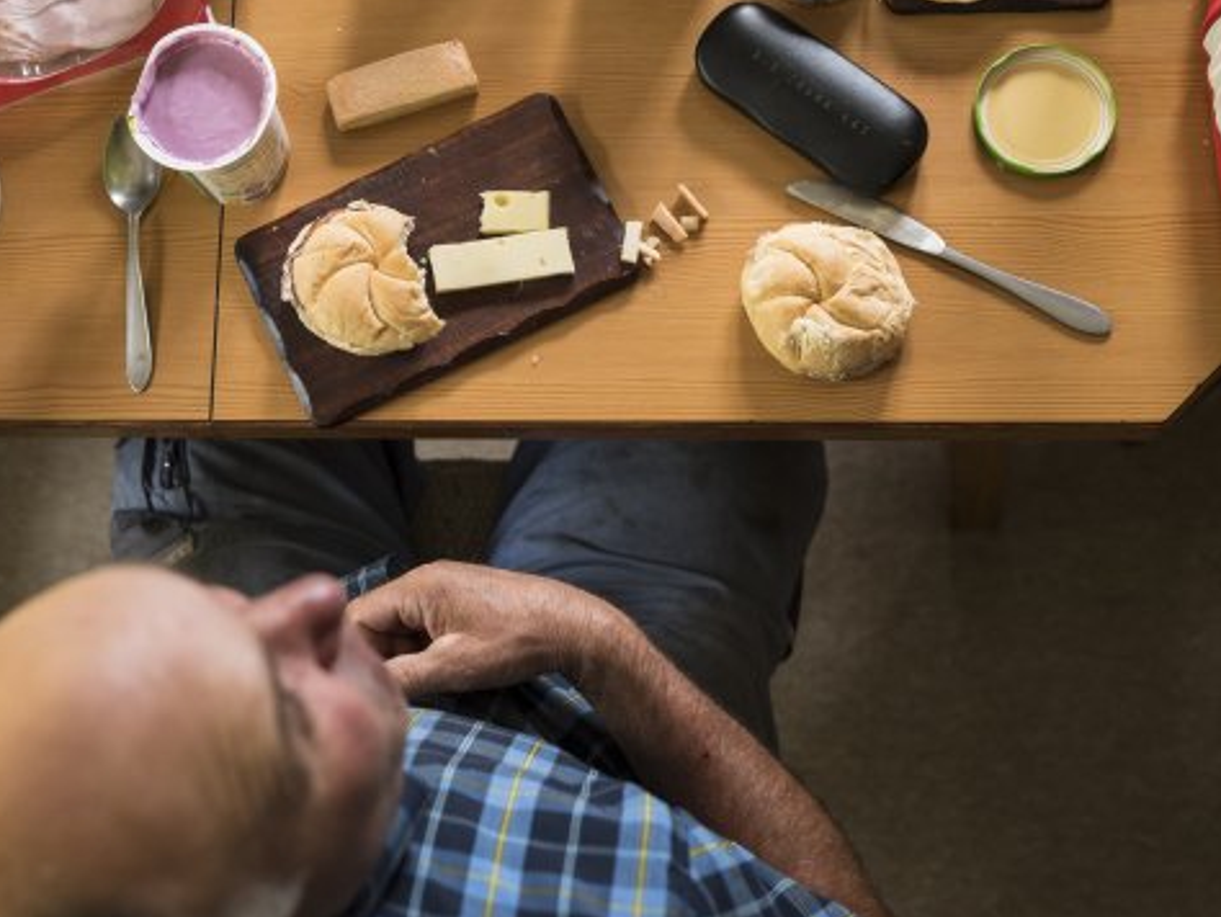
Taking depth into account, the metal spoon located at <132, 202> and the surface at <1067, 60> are 0.54 m apart.
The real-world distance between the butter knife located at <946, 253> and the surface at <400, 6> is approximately 0.35 m.
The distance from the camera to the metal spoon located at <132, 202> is 1.33 m.
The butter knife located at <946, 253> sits 1.26 m from the camera.
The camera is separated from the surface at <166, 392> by 1.31 m.
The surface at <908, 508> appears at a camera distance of 1.86 m.
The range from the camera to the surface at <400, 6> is 1.35 m.
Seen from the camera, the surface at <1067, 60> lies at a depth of 1.28 m.
